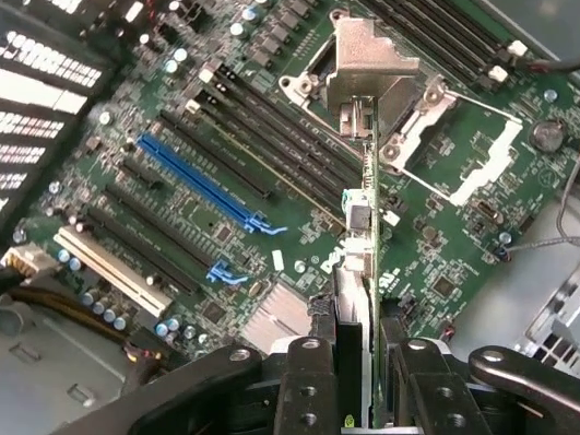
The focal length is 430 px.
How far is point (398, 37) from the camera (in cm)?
28.7
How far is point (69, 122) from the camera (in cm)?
28.0
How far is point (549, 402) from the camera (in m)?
0.09
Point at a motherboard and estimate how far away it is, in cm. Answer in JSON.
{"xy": [194, 220], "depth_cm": 29.1}
